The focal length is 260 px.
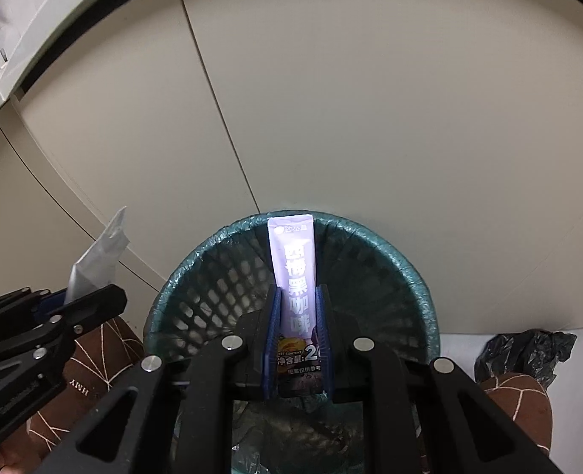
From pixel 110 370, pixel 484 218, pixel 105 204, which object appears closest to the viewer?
pixel 484 218

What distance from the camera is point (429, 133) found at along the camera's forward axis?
0.515 feet

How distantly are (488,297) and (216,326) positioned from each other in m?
0.426

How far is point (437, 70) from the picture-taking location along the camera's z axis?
4.59 inches

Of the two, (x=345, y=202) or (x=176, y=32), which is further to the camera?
(x=345, y=202)

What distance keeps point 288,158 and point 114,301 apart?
0.568 feet

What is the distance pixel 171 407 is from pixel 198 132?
21.8cm

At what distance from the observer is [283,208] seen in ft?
0.923

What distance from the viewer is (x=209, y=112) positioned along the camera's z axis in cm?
19.4

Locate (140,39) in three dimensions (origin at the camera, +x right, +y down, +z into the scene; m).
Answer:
(-0.121, -0.152, 0.135)

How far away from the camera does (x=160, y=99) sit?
0.615 feet

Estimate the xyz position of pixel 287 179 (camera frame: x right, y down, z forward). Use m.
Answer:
(-0.004, -0.054, 0.241)

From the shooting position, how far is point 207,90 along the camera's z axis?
17.4 cm

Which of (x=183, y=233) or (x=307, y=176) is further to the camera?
(x=183, y=233)

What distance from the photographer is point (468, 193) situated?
0.615 feet

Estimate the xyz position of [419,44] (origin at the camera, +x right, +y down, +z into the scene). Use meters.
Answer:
(0.073, -0.111, 0.107)

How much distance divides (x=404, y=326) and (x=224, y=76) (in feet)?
0.889

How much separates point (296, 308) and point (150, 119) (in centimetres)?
22.2

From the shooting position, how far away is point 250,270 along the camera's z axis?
1.099 ft

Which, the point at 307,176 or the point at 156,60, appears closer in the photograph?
the point at 156,60

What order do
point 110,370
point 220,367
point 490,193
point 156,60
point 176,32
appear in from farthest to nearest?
point 110,370, point 490,193, point 156,60, point 176,32, point 220,367

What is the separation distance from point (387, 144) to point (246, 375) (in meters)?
0.176

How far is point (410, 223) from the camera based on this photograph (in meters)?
0.242
